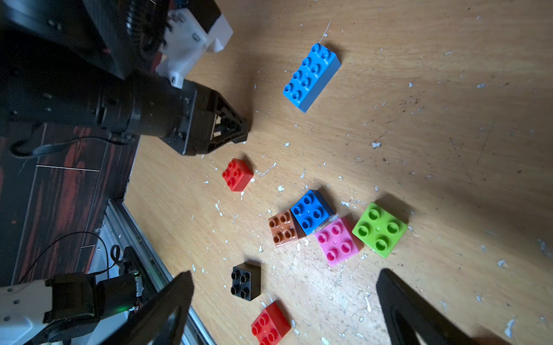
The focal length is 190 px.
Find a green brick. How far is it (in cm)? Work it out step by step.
Pixel: (379, 229)
Edges: (368, 245), (390, 213)
Size in pixels = sqrt((390 - 368)^2 + (245 - 213)^2) = 39 px
Actual size ≈ 3.1 cm
Depth = focal length * actual size / size in pixels = 190 * 3.1 / 39 = 15.1 cm
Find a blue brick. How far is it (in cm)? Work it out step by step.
Pixel: (321, 63)
Edges: (299, 68), (324, 86)
Size in pixels = sqrt((324 - 299)^2 + (86 - 68)^2) = 31 px
Actual size ≈ 3.6 cm
Depth = focal length * actual size / size in pixels = 190 * 3.6 / 31 = 22.1 cm
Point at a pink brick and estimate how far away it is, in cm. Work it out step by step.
Pixel: (335, 239)
Edges: (322, 249), (351, 234)
Size in pixels = sqrt((351 - 322)^2 + (249 - 234)^2) = 33 px
Actual size ≈ 3.1 cm
Depth = focal length * actual size / size in pixels = 190 * 3.1 / 33 = 17.8 cm
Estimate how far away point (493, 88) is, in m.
0.145
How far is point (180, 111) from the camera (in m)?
0.187
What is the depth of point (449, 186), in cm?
15.3
